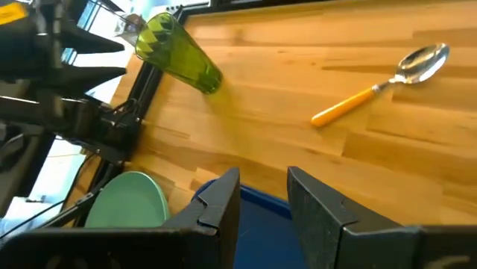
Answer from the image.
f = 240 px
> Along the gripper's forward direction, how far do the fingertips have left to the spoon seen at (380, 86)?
25.5 cm
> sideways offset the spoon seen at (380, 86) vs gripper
18.9 cm right
